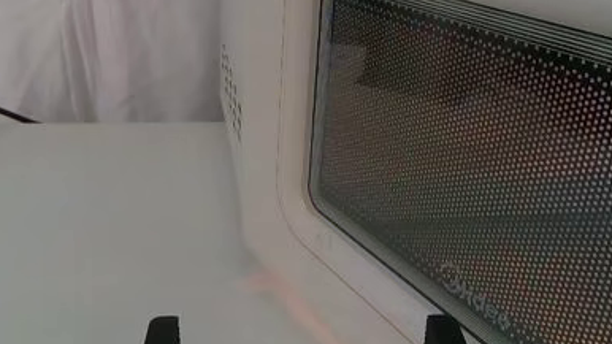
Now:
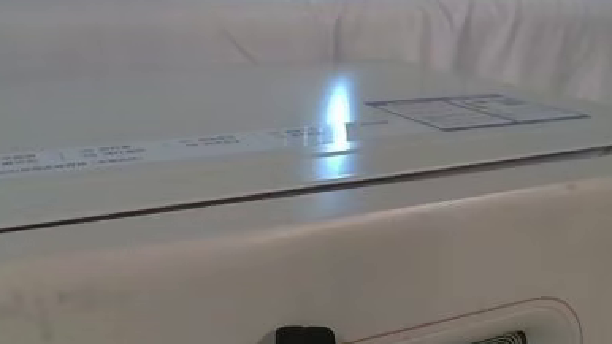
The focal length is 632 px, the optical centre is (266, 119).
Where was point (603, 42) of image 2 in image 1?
out of view
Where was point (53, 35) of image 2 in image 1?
out of view
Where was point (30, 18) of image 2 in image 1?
out of view
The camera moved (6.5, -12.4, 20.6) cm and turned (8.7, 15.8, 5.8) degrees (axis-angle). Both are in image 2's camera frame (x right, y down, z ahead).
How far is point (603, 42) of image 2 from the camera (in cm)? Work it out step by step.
Same point in image 1: out of view, so can't triangulate
Depth: about 67.1 cm
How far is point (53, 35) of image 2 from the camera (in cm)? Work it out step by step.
Same point in image 1: out of view, so can't triangulate
Depth: about 44.5 cm
